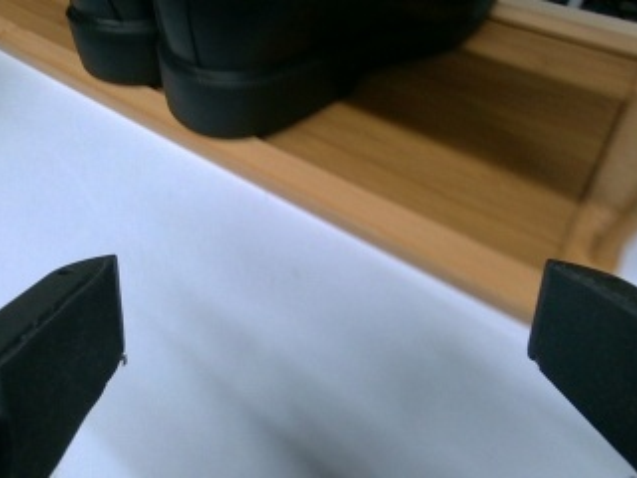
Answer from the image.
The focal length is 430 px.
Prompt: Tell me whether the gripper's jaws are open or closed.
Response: The gripper's jaws are open, with a wide gap between them.

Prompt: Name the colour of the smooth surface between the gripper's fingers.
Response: The surface between the gripper's fingers is white with a bluish tint.

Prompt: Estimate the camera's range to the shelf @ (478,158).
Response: Estimated at 22.5 cm.

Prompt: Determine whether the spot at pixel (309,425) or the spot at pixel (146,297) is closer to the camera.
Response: the spot at pixel (309,425)

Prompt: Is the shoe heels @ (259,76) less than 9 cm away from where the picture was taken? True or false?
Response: false

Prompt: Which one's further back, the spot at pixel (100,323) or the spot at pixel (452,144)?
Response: The spot at pixel (452,144), it's more distant.

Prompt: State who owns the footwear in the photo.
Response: I can't tell who owns the footwear from this photo.

